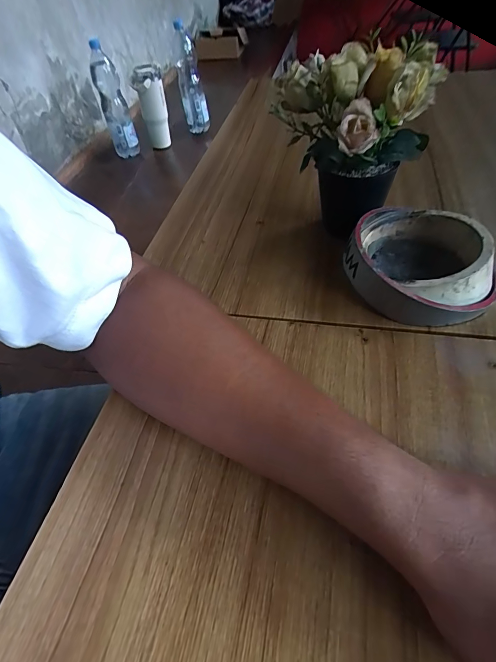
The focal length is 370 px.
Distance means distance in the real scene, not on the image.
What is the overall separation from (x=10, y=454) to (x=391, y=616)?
0.412 metres

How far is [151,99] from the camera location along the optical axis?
126.4 cm

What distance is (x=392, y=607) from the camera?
19.1cm

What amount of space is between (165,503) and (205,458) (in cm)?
3.7

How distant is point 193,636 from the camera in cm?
19.0

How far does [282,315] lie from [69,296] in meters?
0.180

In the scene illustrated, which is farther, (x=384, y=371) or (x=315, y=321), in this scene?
(x=315, y=321)

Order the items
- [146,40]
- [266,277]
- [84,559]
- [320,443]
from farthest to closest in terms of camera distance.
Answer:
[146,40]
[266,277]
[84,559]
[320,443]

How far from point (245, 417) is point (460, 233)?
28.6 centimetres

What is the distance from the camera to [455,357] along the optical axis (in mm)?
292

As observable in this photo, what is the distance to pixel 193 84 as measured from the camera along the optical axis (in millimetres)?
1385

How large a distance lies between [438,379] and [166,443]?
20.9cm

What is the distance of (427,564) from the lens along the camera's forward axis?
16.4 cm

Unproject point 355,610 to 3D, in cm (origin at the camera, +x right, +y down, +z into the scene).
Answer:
(5.6, 14.6, 19.1)

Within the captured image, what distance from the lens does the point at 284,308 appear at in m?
0.342

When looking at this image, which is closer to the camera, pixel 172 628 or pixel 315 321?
pixel 172 628

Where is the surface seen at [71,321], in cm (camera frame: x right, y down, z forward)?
(-11.6, -0.7, 24.1)

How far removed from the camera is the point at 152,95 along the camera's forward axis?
1.265 metres

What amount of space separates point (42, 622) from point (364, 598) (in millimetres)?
174

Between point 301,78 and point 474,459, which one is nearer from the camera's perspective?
point 474,459

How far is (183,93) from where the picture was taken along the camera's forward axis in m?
1.432

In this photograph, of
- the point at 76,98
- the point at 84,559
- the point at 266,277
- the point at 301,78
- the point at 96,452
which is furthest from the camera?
the point at 76,98

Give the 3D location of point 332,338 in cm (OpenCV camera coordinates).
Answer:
(7.2, 0.6, 31.3)
